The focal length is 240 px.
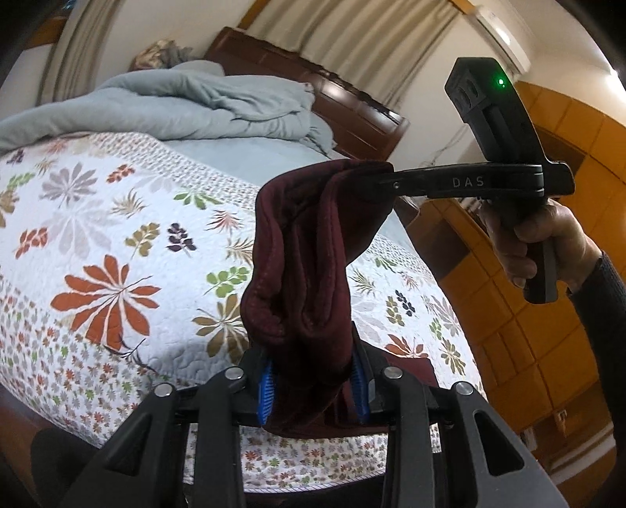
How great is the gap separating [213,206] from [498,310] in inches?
73.62

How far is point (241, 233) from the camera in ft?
1.82

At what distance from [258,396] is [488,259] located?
6.808 ft

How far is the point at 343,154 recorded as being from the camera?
6.170 feet

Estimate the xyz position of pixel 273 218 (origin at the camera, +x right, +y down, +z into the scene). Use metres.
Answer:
(-0.018, -0.022, 0.109)

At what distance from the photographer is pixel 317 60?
136.3cm

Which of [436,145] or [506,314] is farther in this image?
[436,145]

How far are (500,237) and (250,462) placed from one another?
0.38 metres

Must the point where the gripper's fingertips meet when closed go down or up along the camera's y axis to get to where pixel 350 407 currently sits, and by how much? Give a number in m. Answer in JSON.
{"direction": "down", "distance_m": 0.077}

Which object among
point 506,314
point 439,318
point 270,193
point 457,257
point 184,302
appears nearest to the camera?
point 270,193

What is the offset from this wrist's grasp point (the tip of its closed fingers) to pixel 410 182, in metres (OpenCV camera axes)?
(0.069, -0.093, 0.020)

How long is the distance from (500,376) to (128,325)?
1.95 meters

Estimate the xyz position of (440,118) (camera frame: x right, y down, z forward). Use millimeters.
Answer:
(1249, -1435, 1754)

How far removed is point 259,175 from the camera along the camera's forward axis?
0.83 metres

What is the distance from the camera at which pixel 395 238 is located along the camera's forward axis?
3.525ft

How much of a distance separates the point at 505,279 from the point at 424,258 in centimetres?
99.4

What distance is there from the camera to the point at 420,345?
573mm

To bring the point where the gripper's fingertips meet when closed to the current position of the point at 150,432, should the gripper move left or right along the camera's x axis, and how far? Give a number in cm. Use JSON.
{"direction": "left", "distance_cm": 4.4}

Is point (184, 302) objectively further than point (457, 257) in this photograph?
No

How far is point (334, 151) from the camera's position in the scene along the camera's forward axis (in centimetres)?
177.0

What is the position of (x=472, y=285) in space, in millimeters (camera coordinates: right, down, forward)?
(1317, 160, 1657)

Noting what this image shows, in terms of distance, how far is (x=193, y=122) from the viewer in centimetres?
71.6

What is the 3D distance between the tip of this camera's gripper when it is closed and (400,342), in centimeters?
49.0

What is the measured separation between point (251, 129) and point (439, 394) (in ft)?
4.00

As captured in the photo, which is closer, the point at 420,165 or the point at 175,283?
the point at 175,283

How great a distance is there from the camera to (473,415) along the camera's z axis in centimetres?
4.8

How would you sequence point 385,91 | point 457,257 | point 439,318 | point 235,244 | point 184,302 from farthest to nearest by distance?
point 457,257 > point 385,91 > point 439,318 > point 235,244 > point 184,302
